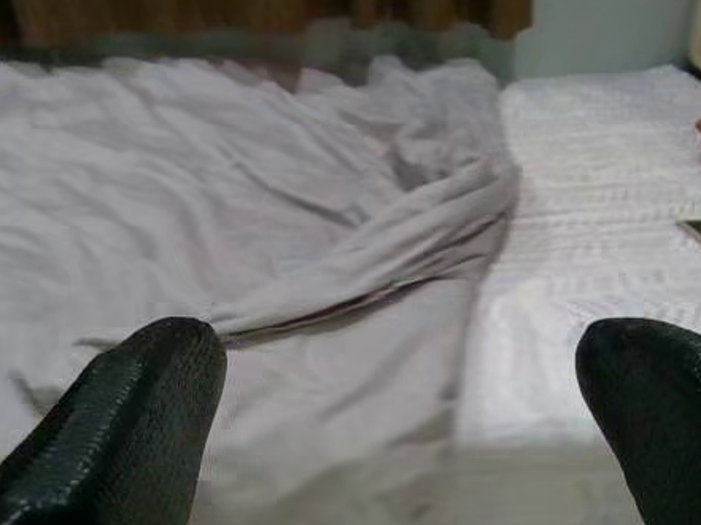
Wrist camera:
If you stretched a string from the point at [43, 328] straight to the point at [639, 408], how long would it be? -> approx 572 mm
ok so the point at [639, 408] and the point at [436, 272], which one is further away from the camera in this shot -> The point at [436, 272] is the farther one.
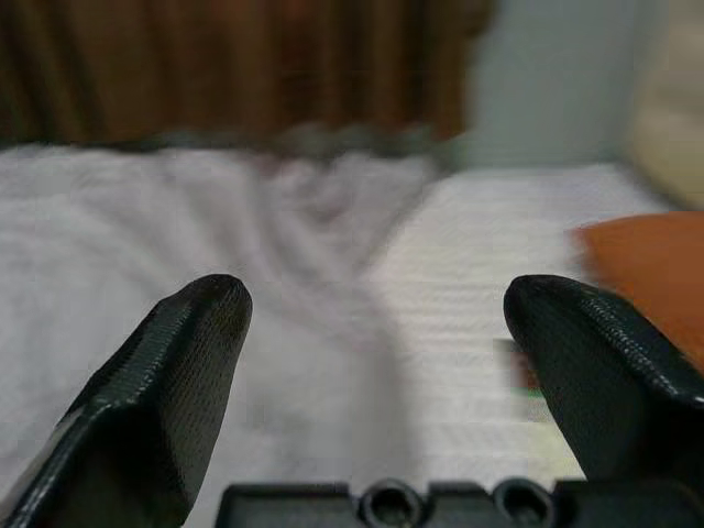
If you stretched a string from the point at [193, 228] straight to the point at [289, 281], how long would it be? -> approx 293 mm
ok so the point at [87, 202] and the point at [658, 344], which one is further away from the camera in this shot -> The point at [87, 202] is the farther one.
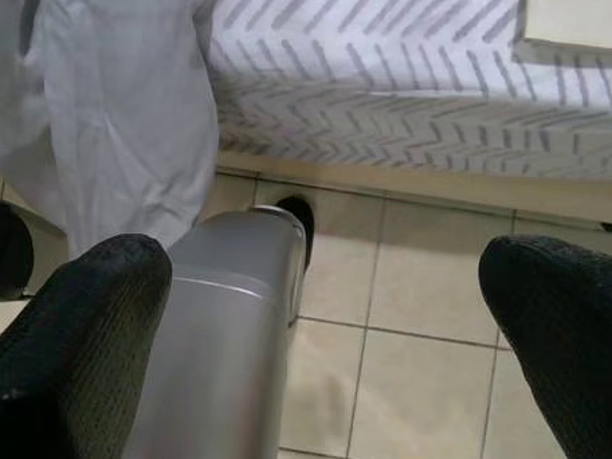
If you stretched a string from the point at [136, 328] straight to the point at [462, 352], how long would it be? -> approx 731 mm
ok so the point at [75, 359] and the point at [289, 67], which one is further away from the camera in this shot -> The point at [289, 67] is the farther one.
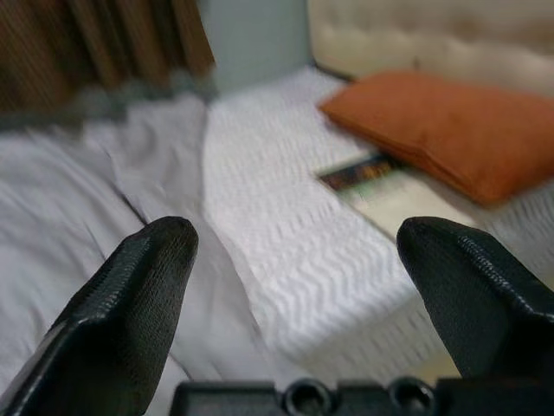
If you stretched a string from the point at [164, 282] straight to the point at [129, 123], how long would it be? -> approx 1035 mm
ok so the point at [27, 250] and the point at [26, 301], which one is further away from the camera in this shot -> The point at [27, 250] is the farther one.
